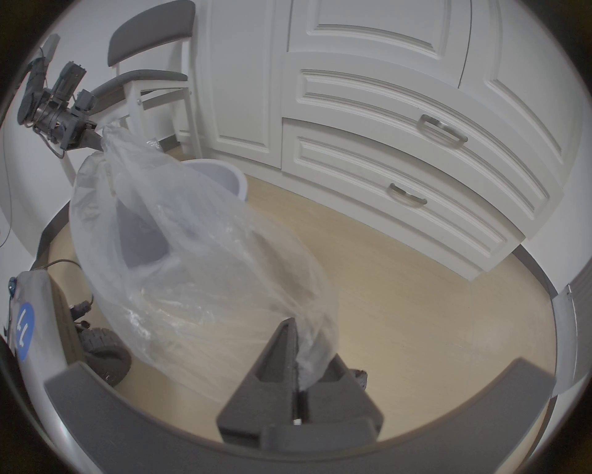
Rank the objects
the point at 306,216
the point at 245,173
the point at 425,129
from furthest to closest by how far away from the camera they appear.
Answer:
the point at 245,173 > the point at 306,216 > the point at 425,129

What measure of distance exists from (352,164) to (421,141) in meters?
0.183

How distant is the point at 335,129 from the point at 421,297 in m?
0.498

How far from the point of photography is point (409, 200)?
0.369 meters

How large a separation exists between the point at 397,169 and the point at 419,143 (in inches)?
3.43

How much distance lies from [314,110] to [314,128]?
5.2 centimetres

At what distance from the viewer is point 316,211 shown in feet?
1.756

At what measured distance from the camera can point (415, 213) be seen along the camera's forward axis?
378 mm

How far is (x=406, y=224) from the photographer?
1.380 feet

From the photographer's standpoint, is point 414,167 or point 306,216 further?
point 306,216

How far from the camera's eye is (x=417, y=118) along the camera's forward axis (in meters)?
0.232

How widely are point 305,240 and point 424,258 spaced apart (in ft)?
1.322

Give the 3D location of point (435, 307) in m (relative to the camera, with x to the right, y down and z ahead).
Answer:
(0.389, 0.193, 0.333)

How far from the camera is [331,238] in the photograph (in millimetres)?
464

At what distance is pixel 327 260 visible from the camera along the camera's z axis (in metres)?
0.413

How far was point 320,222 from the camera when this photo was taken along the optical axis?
1.651ft

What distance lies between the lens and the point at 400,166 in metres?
0.327

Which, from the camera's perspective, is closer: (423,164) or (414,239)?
(423,164)

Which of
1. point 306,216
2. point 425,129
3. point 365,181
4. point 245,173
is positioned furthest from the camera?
point 245,173

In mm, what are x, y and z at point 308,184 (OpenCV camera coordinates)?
(44, -181, 528)

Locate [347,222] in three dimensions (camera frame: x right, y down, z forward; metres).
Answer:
(0.173, -0.051, 0.515)

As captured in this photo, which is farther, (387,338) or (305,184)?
(305,184)

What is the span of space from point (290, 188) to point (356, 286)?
15.96 inches
